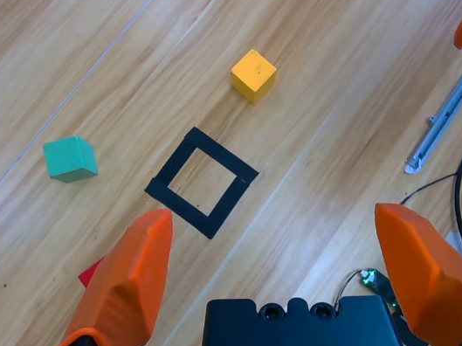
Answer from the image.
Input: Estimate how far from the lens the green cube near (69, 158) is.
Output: ~38.7 cm
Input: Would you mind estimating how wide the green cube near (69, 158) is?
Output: ~5.4 cm
